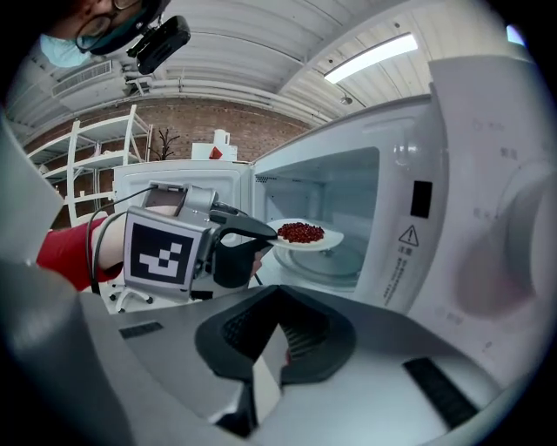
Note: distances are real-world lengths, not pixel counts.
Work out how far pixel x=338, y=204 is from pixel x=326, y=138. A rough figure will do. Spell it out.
thirty-two centimetres
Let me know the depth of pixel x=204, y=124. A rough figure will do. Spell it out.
one hundred fifty-seven centimetres
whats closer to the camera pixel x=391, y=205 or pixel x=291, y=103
pixel x=391, y=205
